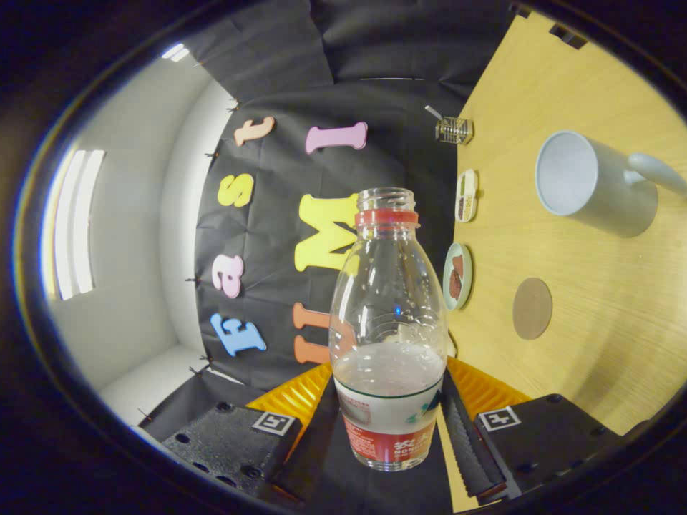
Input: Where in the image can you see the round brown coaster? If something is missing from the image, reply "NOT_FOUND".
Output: (532, 308)
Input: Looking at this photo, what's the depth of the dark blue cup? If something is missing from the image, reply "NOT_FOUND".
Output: NOT_FOUND
